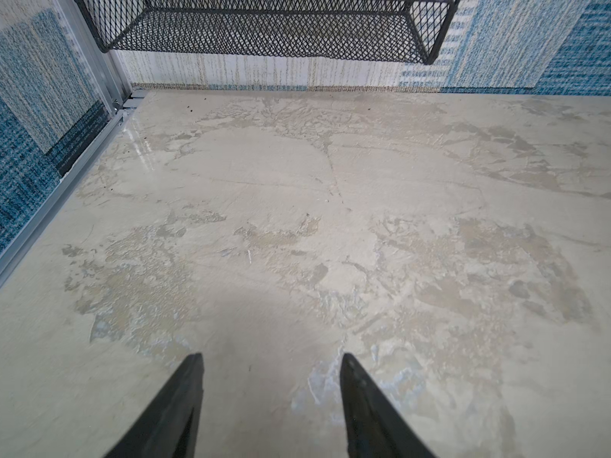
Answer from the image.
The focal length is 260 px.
Of point (169,126) and point (535,424), the more distant from the viewpoint is point (169,126).
Of point (519,177) and point (48,253), the one sitting further away is point (519,177).
Straight-line distance, point (519,177) to point (48,253): 43.4 cm.
In the comparison between point (285,394) and point (252,281), the closer to the camera is point (285,394).
